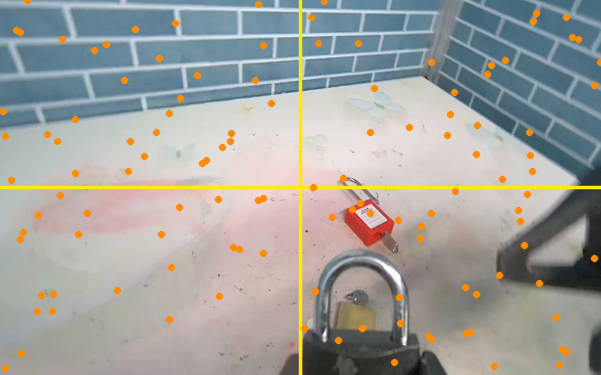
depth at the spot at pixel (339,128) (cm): 56.4
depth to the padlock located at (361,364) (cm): 8.5
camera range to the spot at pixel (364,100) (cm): 64.3
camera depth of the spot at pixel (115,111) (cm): 56.9
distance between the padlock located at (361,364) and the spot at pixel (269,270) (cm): 27.5
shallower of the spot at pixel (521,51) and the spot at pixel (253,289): spot at pixel (253,289)
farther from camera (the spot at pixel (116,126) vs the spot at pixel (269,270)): spot at pixel (116,126)
